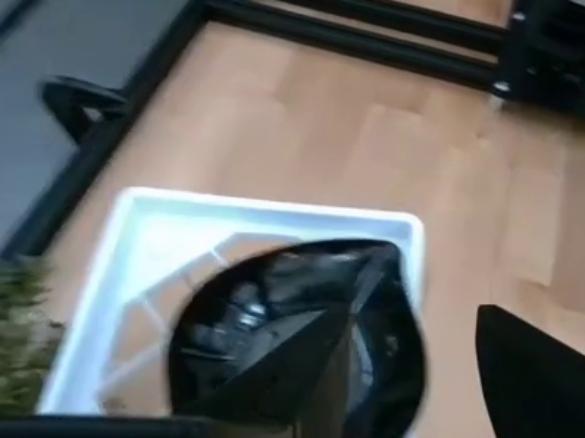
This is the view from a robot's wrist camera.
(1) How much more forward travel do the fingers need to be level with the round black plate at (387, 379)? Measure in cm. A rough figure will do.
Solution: Around 4 centimeters forward.
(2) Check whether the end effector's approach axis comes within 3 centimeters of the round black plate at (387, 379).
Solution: No
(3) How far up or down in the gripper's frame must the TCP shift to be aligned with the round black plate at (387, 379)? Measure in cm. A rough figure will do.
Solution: Move the gripper 4 centimeters down.
